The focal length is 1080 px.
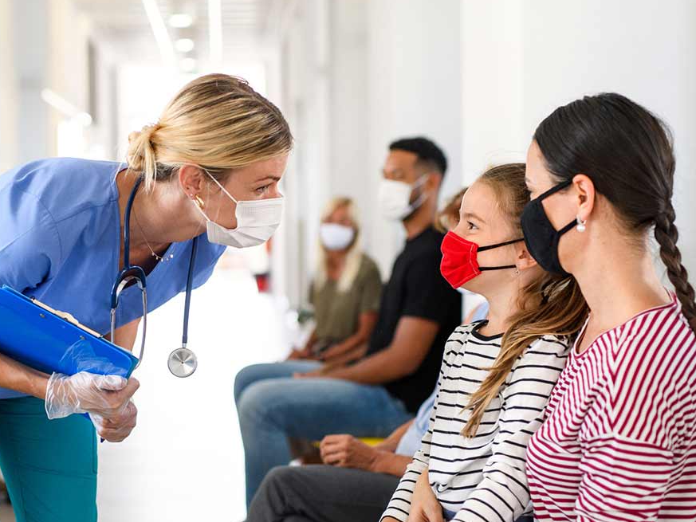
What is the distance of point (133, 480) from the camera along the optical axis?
14.9 feet

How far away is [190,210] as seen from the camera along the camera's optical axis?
1.88 m

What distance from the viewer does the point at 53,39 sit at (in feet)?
35.6

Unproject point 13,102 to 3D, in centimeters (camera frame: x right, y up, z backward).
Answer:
(-263, 125, -837)

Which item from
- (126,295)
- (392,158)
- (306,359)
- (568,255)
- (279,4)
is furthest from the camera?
(279,4)

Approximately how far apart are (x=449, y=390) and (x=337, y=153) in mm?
6286

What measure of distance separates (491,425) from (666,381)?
1.33 feet

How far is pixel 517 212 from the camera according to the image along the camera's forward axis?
1.94 meters

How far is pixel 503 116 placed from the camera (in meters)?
2.90

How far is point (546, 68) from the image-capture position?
2.70 meters

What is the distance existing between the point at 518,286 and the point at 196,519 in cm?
240

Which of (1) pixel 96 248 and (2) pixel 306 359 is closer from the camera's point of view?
(1) pixel 96 248

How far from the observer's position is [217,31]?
15.1m

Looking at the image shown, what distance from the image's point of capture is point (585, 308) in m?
1.78

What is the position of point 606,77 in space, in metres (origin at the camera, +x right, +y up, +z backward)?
(0.64, 0.45, -2.71)

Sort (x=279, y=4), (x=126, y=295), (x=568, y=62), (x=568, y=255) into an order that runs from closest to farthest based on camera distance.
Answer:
(x=568, y=255) < (x=126, y=295) < (x=568, y=62) < (x=279, y=4)

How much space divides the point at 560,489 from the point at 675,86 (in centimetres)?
148

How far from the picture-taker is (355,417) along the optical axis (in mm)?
3475

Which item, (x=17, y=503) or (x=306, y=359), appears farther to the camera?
(x=306, y=359)

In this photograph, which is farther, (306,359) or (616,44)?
(306,359)

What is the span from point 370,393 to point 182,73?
57.1 ft

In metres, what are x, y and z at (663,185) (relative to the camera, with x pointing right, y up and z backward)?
(0.44, 0.11, -1.56)

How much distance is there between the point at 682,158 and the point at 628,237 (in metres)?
1.27
